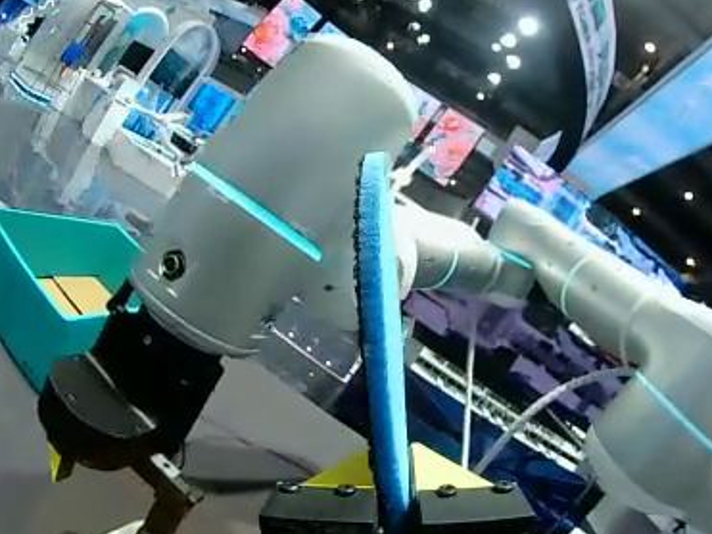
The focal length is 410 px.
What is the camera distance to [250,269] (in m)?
0.199

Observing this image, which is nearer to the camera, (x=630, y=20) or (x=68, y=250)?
(x=68, y=250)

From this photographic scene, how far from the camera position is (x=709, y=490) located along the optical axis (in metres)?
0.209

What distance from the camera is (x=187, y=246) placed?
0.638 feet

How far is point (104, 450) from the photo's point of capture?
16.5 cm

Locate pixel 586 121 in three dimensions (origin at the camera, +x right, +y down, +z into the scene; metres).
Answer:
(3.060, -2.068, 4.674)

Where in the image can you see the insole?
(380, 377)

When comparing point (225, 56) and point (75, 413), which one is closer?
point (75, 413)

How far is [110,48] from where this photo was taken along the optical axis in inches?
174.38

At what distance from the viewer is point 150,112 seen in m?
4.609

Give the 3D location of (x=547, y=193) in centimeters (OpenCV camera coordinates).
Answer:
(105.1, -42.9, 205.8)

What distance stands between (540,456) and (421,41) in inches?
249.83

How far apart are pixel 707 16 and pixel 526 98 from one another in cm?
320.6

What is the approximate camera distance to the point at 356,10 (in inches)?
238.27

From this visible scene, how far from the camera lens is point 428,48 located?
608.9 centimetres

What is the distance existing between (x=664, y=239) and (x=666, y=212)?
75.2 centimetres

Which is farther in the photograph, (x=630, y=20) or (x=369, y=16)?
(x=369, y=16)

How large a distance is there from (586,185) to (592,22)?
3066mm
